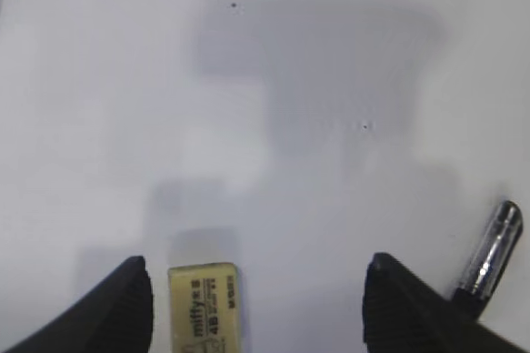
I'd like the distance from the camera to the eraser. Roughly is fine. 14 centimeters
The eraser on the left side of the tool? yep
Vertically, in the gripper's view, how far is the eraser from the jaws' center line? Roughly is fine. 3 centimeters down
